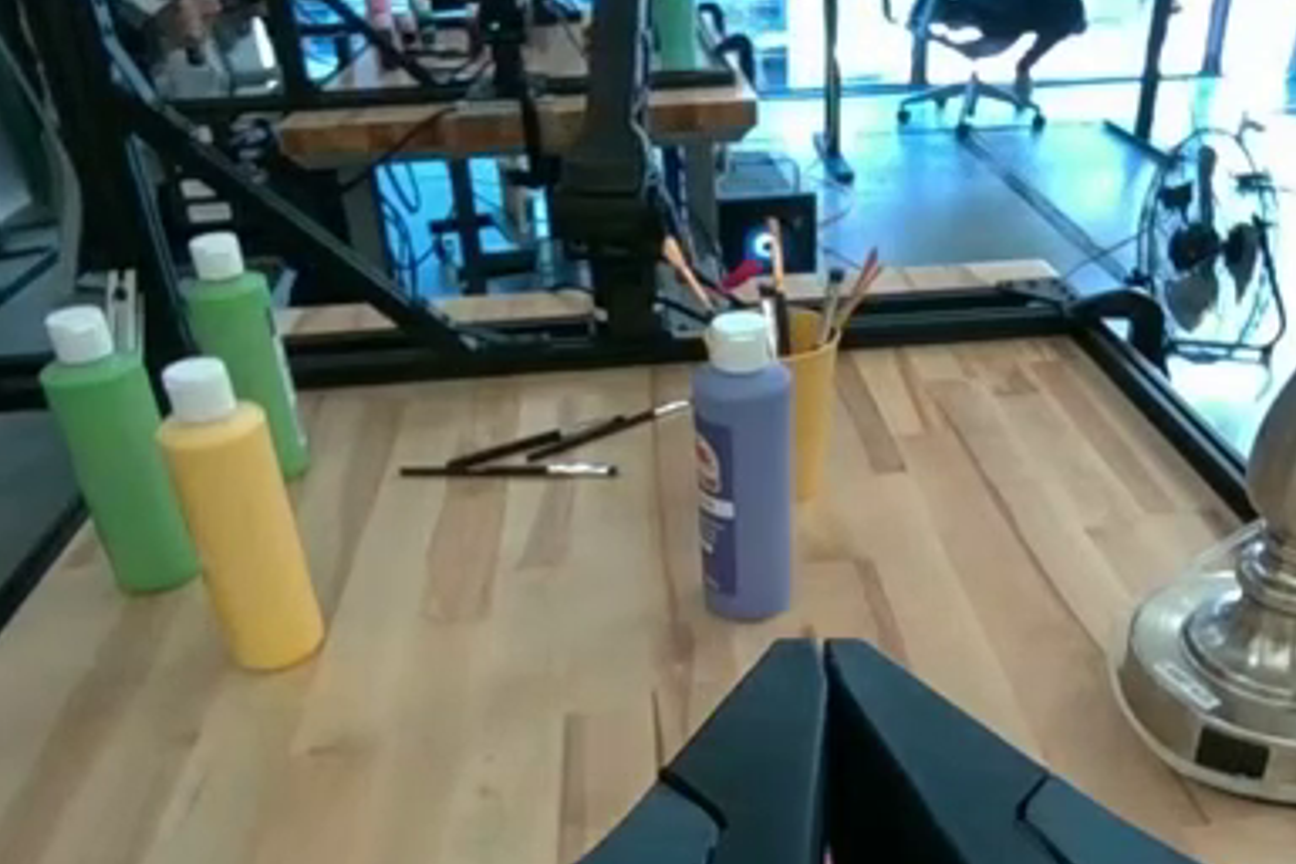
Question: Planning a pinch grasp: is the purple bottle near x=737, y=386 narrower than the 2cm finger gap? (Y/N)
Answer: N

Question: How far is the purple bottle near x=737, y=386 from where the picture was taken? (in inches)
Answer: 20.8

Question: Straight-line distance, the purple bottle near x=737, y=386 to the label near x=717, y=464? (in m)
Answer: 0.044

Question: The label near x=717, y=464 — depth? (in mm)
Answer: 550

